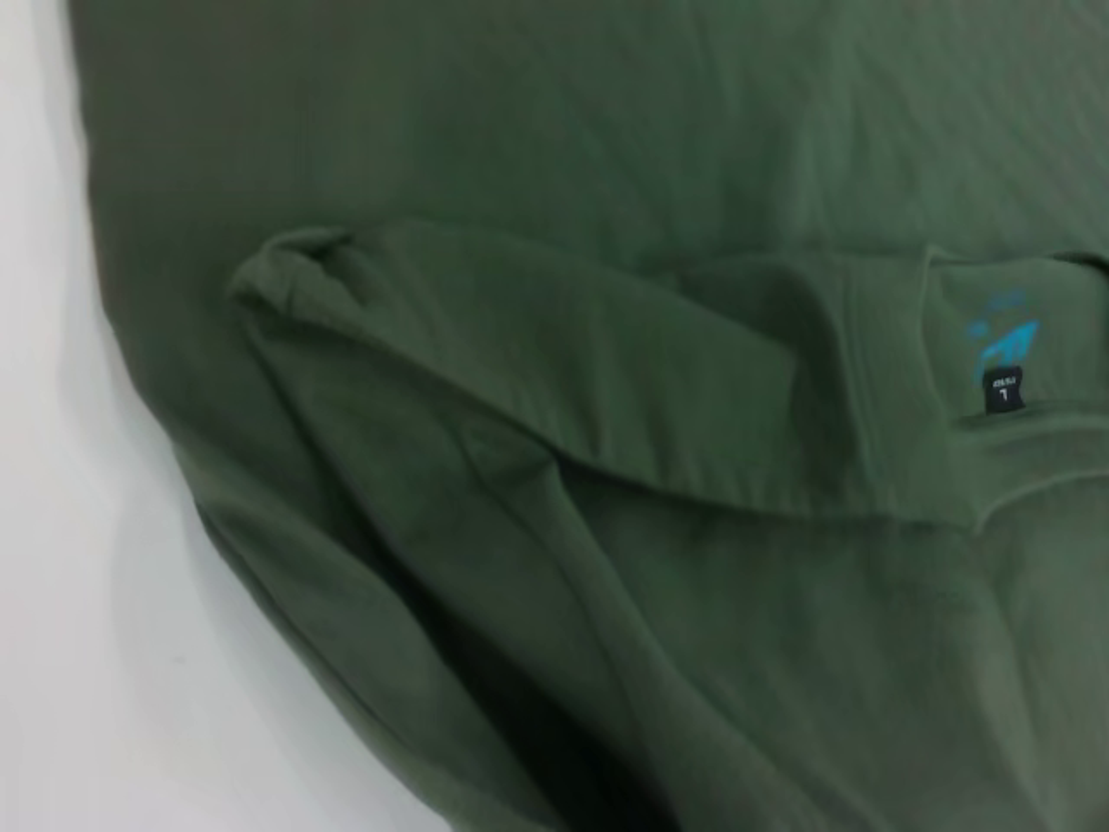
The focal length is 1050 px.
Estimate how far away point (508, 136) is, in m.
0.294
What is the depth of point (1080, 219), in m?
0.410
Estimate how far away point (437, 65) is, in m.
0.292
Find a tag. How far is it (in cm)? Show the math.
Position in the image: (1002, 380)
Edges: (1001, 367), (1004, 411)
Size in the image = sqrt((1004 - 1001)^2 + (411 - 367)^2) = 44 px
True size ≈ 1.5 cm
Depth = focal length * true size / size in the image = 1050 * 1.5 / 44 = 35.8 cm
